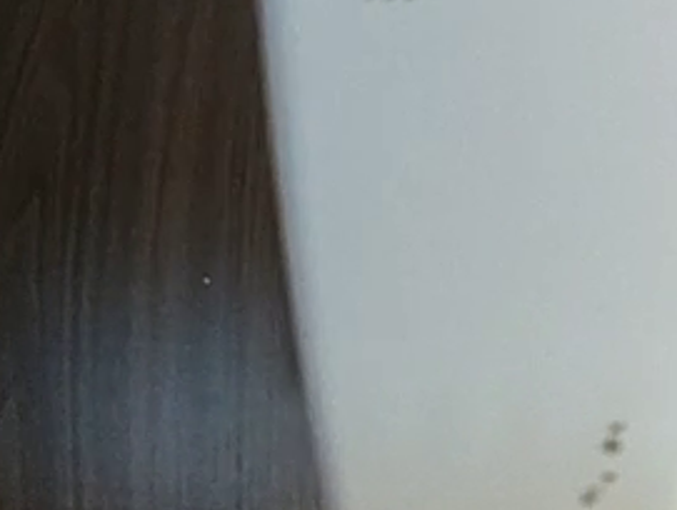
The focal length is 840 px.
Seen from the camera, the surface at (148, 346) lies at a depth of 32 cm.
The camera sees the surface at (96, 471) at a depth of 31 cm.
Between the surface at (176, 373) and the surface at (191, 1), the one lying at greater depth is the surface at (191, 1).
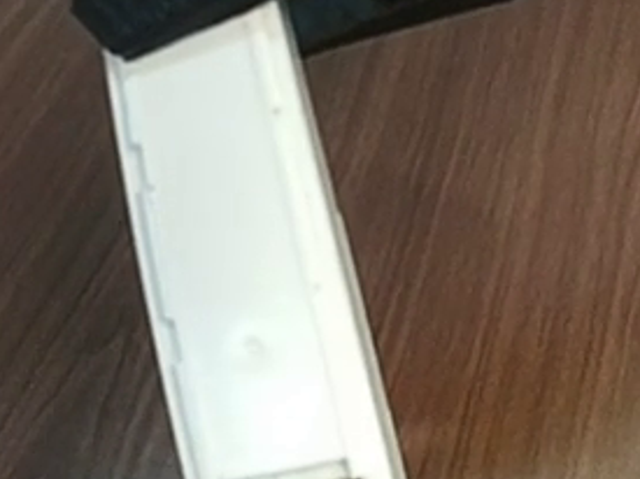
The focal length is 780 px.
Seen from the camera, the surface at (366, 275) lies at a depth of 28 cm.
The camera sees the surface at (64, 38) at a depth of 38 cm.
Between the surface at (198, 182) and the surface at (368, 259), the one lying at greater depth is the surface at (368, 259).
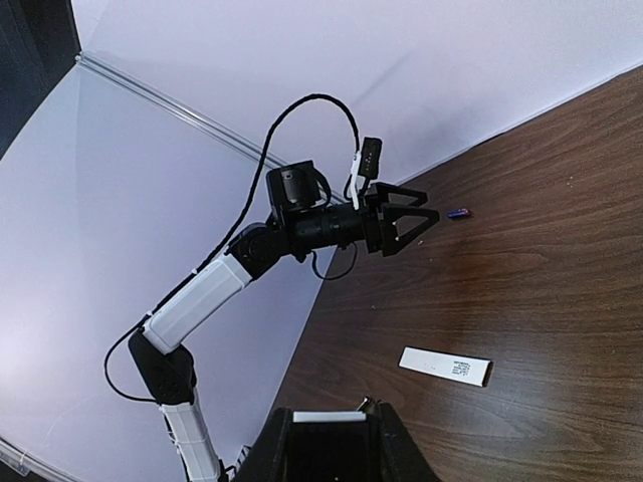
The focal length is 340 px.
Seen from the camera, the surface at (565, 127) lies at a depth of 36 cm.
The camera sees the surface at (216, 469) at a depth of 50 cm.
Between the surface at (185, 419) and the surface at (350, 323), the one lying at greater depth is the surface at (350, 323).
